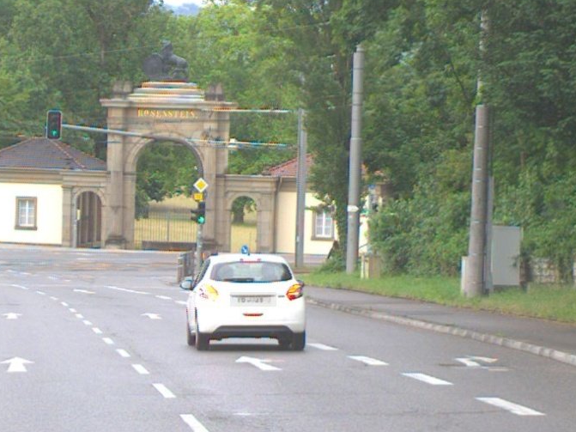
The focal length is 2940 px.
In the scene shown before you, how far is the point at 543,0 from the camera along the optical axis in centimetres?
5240

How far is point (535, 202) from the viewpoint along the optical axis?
78.8m

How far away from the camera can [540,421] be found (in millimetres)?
28209

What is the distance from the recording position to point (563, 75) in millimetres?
49920
